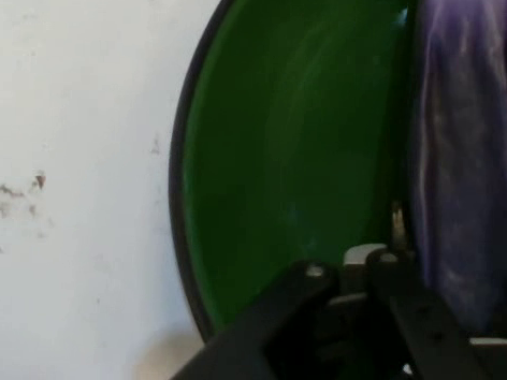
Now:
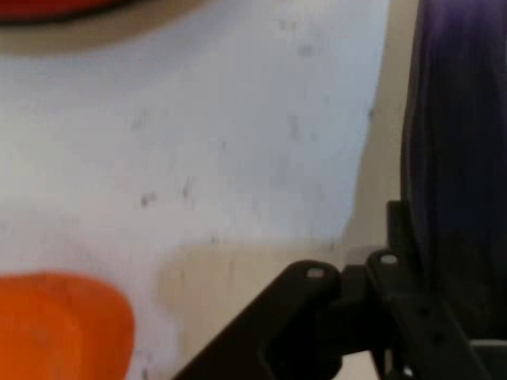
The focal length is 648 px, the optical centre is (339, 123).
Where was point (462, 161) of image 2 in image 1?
moved
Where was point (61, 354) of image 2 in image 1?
out of view
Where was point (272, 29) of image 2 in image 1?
out of view
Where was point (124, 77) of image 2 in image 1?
out of view
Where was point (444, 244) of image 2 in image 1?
moved
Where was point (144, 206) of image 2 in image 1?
out of view
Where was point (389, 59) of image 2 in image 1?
out of view
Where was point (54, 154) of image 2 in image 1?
out of view
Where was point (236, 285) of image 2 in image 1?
out of view
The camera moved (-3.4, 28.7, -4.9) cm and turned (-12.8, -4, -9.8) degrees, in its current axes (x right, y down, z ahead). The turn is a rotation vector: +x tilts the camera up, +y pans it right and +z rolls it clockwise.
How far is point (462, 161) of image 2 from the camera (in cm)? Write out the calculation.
Match in image 1: it moved, so can't triangulate
Depth by eye ≈ 15.5 cm
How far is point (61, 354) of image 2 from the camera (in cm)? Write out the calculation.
Match in image 1: out of view, so can't triangulate
Depth by eye ≈ 20.3 cm
